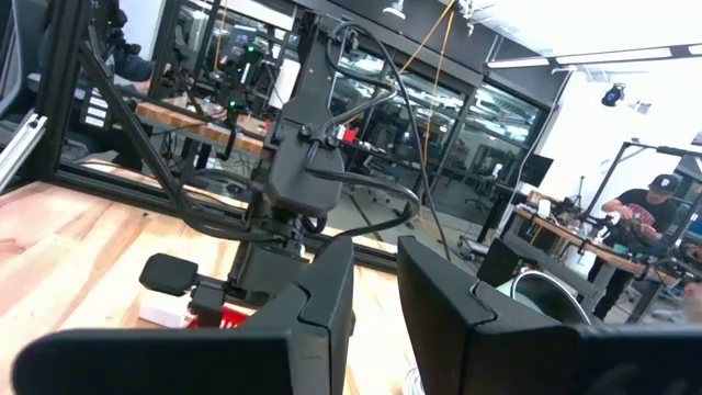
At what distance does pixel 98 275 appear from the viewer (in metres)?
0.421

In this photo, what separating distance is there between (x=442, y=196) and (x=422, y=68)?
1704 mm

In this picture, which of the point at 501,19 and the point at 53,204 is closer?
the point at 53,204

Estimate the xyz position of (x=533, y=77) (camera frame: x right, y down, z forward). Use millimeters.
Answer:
(2442, -1548, 4713)

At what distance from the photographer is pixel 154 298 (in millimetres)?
419

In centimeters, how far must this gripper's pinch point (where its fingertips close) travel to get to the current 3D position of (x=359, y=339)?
42.8

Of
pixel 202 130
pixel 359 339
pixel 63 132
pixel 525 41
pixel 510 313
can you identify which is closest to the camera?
pixel 510 313

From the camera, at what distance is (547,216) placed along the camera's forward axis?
3.444 m

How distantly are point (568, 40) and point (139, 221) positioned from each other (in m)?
4.888

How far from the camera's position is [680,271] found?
2.879 m

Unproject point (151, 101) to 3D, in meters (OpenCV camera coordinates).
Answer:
(-0.878, -0.411, 1.579)

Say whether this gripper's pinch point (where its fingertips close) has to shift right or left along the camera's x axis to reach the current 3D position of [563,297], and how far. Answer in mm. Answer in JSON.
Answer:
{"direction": "right", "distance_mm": 218}

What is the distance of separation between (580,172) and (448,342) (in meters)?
4.697

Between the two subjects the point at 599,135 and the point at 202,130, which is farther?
the point at 599,135

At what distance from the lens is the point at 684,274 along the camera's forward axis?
2874 mm

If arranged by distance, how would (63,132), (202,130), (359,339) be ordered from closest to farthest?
(359,339), (63,132), (202,130)

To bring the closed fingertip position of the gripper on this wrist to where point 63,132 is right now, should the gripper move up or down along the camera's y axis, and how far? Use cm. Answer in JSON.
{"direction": "up", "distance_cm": 11.7}

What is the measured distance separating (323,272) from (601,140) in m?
4.906

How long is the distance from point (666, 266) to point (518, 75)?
2843mm

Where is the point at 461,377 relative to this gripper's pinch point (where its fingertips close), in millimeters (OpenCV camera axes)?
(9, 14, -45)

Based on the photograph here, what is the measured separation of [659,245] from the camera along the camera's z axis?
2951 millimetres

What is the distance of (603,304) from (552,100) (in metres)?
2.843

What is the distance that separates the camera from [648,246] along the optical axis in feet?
9.838

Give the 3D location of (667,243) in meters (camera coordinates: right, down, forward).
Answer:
(2.627, 0.405, 2.925)

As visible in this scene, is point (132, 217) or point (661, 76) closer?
point (132, 217)

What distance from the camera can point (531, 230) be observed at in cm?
349.9

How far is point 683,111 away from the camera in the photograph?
3521 mm
